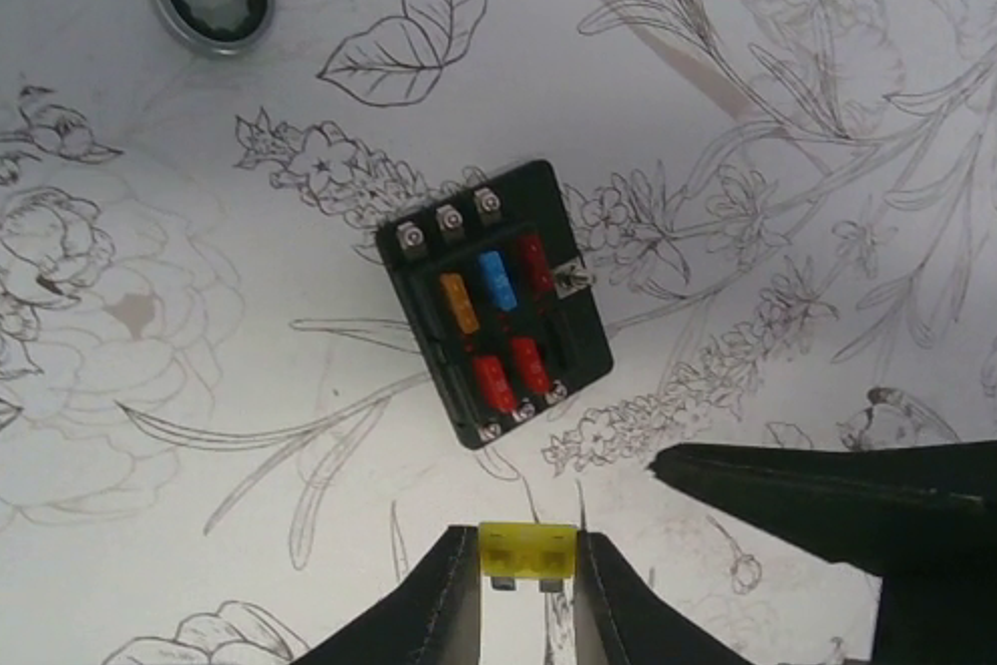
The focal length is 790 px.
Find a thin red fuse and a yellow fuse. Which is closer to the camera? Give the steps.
Thin red fuse: at (489, 376), depth ≈ 25.8 cm
Yellow fuse: at (517, 549), depth ≈ 14.7 cm
Compare the depths: 14.7 < 25.8
Closer to the camera: yellow fuse
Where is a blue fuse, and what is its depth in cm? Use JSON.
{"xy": [489, 262], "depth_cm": 25.0}
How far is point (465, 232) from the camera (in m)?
0.267
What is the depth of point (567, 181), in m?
0.290
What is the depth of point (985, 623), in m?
0.184
